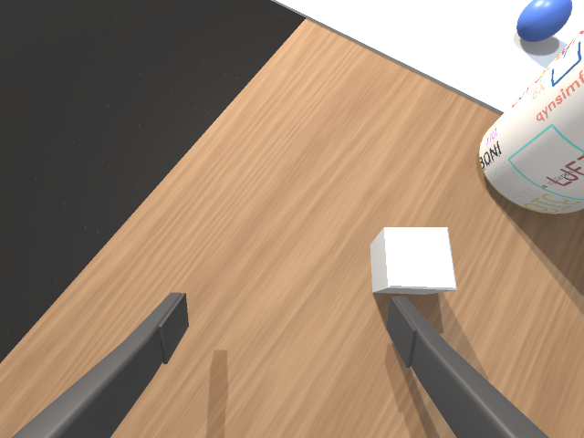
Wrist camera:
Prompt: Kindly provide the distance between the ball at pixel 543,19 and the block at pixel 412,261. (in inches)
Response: ~7.4 in

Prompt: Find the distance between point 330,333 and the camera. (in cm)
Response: ~14.3 cm

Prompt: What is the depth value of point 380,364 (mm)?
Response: ~136 mm

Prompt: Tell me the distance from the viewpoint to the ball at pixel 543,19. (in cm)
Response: ~16.8 cm

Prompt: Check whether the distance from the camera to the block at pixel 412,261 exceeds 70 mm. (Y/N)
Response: Y

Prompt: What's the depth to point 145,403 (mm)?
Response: ~141 mm

